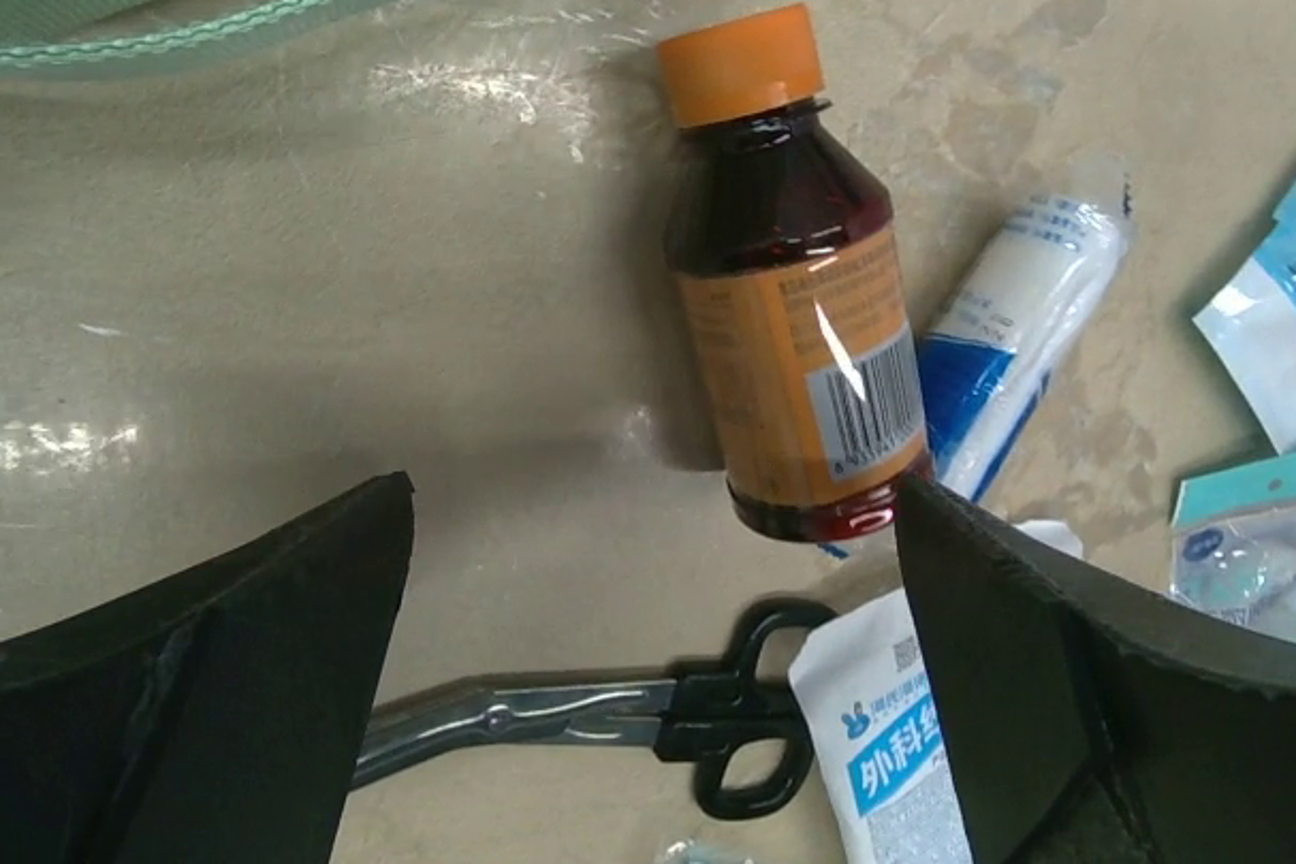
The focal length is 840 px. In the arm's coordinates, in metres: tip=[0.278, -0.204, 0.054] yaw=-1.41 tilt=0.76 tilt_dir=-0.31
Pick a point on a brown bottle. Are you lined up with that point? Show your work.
Brown bottle: at (780, 246)
Spot straight below the gripper: (587, 442)
Gap right in the image ≈ 0.021 m
Gap up in the image ≈ 0.044 m
Image right, in the arm's axes = (cos(yaw), sin(yaw)) = (cos(-1.41), sin(-1.41)) = (0.160, -0.987)
Image up, in the arm's axes = (-sin(yaw), cos(yaw)) = (0.987, 0.160)
Move = gap right × image right + gap up × image up = 0.021 × (0.160, -0.987) + 0.044 × (0.987, 0.160) = (0.047, -0.014) m
New position = tip + move = (0.278, -0.204) + (0.047, -0.014) = (0.325, -0.218) m
Length of the move = √(0.047² + (-0.014)²) = 0.049 m
Lined up (within 0.02 m)? 0.049 ≥ 0.02, so no
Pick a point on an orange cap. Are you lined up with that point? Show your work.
Orange cap: at (748, 65)
Spot straight below the gripper: (587, 442)
Gap right in the image ≈ 0.017 m
Gap up in the image ≈ 0.075 m
Image right, in the arm's axes = (cos(yaw), sin(yaw)) = (cos(-1.41), sin(-1.41)) = (0.160, -0.987)
Image up, in the arm's axes = (-sin(yaw), cos(yaw)) = (0.987, 0.160)
Move = gap right × image right + gap up × image up = 0.017 × (0.160, -0.987) + 0.075 × (0.987, 0.160) = (0.077, -0.005) m
New position = tip + move = (0.278, -0.204) + (0.077, -0.005) = (0.355, -0.209) m
Length of the move = √(0.077² + (-0.005)²) = 0.077 m
Lined up (within 0.02 m)? 0.077 ≥ 0.02, so no
